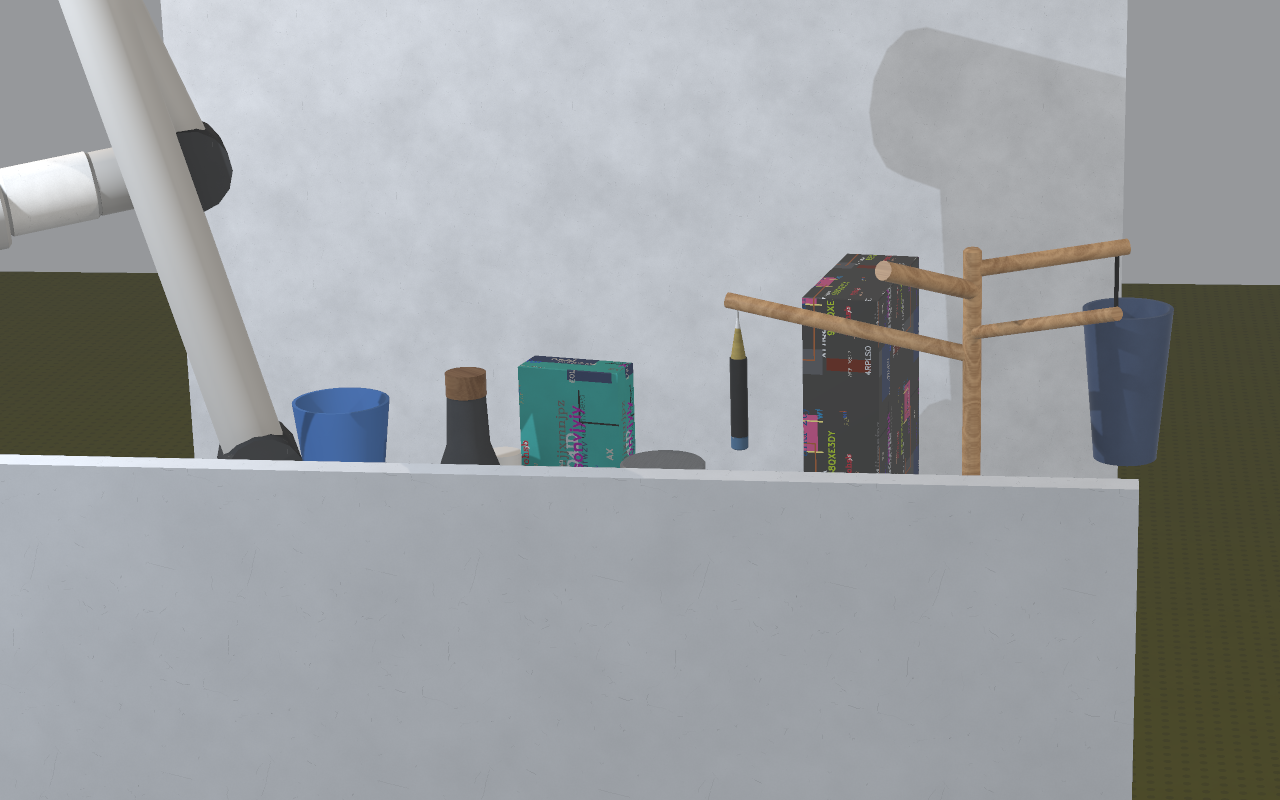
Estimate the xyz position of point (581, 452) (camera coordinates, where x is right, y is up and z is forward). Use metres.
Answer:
(-0.049, -0.044, 2.310)

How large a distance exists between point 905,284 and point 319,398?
0.700 metres

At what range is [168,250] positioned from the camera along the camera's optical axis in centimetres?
203.5

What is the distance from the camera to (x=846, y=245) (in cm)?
266.1

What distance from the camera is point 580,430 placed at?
2304mm

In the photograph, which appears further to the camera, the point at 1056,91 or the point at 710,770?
the point at 1056,91

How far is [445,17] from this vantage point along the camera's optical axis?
8.731 ft

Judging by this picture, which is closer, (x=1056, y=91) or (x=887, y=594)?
(x=887, y=594)

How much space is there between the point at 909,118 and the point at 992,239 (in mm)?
140

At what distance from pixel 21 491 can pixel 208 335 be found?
0.357 meters

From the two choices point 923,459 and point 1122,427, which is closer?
point 1122,427

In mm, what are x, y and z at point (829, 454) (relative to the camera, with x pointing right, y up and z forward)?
(157, -45, 2297)

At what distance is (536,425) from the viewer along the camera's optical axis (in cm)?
231.8

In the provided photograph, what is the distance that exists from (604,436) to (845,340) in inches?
8.46

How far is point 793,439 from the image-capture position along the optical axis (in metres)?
2.723

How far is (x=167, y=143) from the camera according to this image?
2017 mm

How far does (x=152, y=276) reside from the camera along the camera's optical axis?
7.020 meters

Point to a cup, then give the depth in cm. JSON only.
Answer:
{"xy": [1127, 379], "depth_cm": 201.7}
